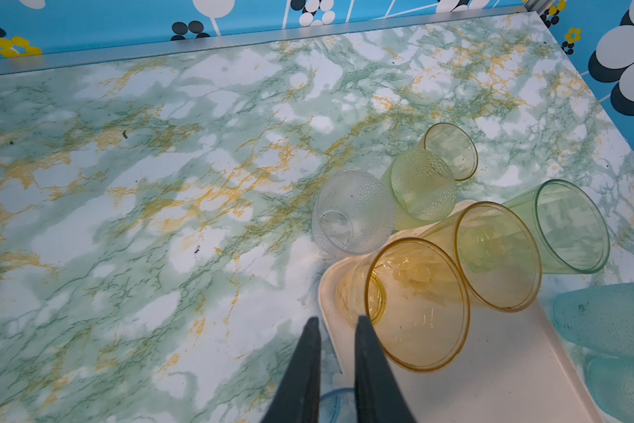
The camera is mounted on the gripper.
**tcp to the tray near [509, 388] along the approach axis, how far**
5.1 inches

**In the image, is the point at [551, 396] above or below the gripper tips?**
below

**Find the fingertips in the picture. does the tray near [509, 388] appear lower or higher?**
lower

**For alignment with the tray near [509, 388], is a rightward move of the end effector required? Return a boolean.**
true

